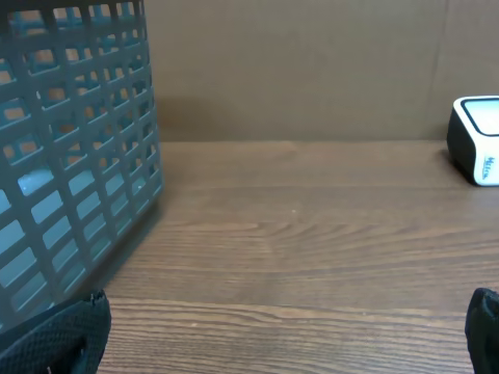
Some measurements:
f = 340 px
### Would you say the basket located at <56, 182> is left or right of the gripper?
From what I can see, left.

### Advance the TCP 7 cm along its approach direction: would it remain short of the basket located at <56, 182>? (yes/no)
yes

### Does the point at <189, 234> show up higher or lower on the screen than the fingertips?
In the photo, the point at <189, 234> appears higher than the fingertips.

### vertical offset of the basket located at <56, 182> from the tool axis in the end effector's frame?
The gripper should go 3.0 cm down.

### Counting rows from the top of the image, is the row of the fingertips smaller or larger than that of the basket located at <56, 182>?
The row number is larger for the fingertips.

